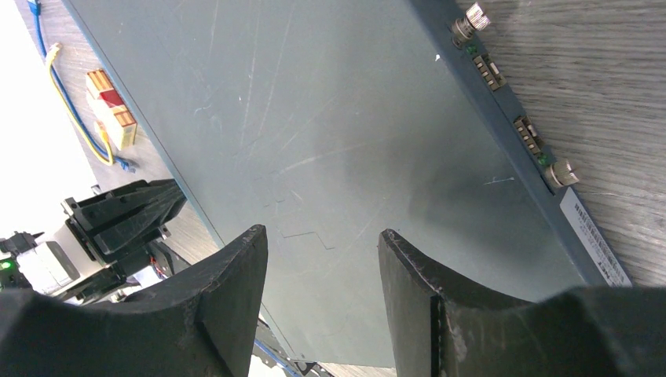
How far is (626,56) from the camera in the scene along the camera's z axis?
11.7cm

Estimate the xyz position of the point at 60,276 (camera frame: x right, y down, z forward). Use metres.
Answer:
(-0.237, 0.073, 0.295)

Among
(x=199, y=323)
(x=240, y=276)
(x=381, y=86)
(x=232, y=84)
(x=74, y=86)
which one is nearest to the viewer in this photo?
(x=199, y=323)

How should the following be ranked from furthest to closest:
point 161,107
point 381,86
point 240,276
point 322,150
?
point 161,107 → point 322,150 → point 381,86 → point 240,276

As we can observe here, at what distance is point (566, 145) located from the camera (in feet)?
0.461

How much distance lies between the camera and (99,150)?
0.646 metres

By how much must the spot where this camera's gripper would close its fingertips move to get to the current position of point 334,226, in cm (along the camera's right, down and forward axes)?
(0.6, 0.2, 5.0)

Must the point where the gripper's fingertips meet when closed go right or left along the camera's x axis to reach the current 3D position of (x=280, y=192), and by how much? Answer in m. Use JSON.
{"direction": "left", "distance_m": 0.028}

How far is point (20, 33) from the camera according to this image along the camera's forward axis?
2.210ft

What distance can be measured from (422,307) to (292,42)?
0.439 ft

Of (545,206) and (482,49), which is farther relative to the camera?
(482,49)

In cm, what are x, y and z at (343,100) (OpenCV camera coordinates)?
(0.7, -4.2, 15.5)

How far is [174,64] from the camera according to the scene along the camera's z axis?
24.3 centimetres

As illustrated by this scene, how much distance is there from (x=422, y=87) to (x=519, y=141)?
4.3 cm

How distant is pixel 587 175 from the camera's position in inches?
5.53

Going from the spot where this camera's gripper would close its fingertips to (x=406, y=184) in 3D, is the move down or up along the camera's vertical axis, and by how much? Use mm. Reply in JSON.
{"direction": "up", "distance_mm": 22}

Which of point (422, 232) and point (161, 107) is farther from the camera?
point (161, 107)

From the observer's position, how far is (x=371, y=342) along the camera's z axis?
0.227 metres

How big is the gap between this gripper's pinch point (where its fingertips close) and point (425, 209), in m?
0.047

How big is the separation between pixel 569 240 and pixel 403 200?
0.215ft

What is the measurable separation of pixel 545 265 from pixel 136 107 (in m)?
0.349

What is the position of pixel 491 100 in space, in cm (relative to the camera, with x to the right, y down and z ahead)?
(6.2, -3.5, 12.8)

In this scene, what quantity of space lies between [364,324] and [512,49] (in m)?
0.177

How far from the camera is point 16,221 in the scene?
2.497 ft

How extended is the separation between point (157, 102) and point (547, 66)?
28.3 cm

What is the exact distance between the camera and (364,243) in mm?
189

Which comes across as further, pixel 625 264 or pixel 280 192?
pixel 280 192
